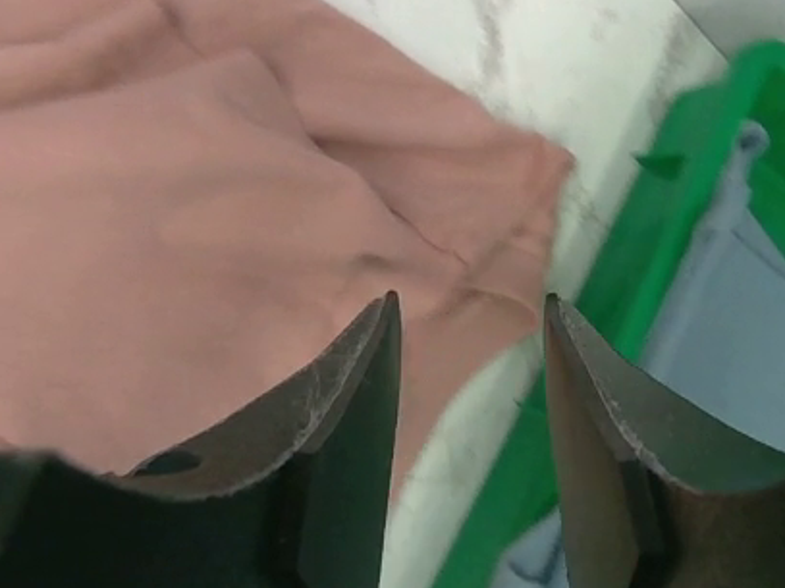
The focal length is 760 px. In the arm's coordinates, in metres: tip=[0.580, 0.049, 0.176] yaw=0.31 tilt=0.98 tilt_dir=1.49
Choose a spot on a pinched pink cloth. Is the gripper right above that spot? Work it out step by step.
Pinched pink cloth: pixel (151, 168)
Going straight down, the gripper lands at: (271, 273)
Offset right in the image: about -0.041 m
Offset up in the image: about 0.038 m
Image right, in the arm's axes = (cos(yaw), sin(yaw)) = (cos(0.31), sin(0.31)) = (0.952, 0.305)
Image up, in the arm's axes = (-sin(yaw), cos(yaw)) = (-0.305, 0.952)
Move = offset right * image right + offset up * image up = -0.041 * (0.952, 0.305) + 0.038 * (-0.305, 0.952) = (-0.051, 0.024) m
Target = tip + move = (0.580, 0.049) + (-0.051, 0.024) = (0.529, 0.073) m
Length of the move = sqrt((-0.051)^2 + 0.024^2) = 0.056 m
Lined up (within 0.02 m)? 0.056 >= 0.02, so no
